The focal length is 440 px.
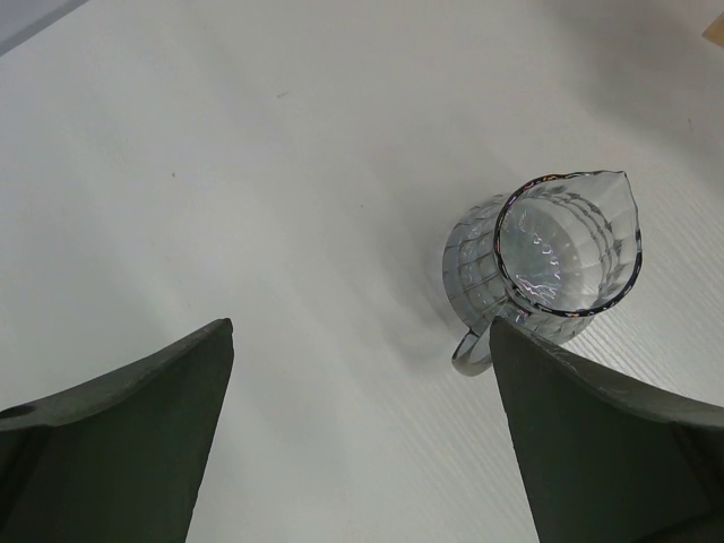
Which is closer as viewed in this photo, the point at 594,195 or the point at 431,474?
the point at 594,195

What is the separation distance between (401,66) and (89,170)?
0.853 ft

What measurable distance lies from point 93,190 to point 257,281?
0.15 m

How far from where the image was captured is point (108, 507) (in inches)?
3.05

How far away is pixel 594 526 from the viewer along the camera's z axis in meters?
0.08

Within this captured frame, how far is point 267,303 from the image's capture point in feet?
1.05

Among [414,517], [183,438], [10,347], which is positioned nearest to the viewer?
[183,438]

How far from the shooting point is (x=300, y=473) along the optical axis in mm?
300

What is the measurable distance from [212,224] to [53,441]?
0.29 metres

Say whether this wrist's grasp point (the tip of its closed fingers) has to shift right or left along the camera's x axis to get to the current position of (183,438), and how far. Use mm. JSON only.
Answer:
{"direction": "left", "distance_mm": 43}

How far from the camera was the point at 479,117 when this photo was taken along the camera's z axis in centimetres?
34.1

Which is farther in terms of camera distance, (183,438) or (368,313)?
(368,313)

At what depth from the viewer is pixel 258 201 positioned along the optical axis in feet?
1.10

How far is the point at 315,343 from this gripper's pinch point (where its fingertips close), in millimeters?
172

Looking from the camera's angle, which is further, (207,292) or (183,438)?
(207,292)

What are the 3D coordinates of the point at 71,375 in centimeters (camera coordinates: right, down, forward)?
(-21.4, 7.2, 31.8)

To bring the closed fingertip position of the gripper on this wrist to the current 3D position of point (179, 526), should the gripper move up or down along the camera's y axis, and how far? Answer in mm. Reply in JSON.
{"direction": "down", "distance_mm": 44}

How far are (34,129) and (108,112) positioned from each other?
0.06 m

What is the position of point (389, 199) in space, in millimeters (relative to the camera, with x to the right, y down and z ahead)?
(18, -57, 332)

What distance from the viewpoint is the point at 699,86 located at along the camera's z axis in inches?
13.32

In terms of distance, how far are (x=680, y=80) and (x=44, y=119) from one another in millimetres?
505

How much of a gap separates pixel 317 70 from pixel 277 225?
13.2 cm

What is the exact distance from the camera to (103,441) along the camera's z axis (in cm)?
7.6

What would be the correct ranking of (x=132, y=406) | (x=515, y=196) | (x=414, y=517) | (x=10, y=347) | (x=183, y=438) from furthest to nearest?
(x=10, y=347) → (x=414, y=517) → (x=515, y=196) → (x=183, y=438) → (x=132, y=406)

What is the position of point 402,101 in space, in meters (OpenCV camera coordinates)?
(0.028, -0.136, 0.346)

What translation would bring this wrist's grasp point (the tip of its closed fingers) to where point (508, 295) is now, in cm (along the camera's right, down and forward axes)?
(7.8, -0.7, 8.6)

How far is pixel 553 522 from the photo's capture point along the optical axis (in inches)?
3.98
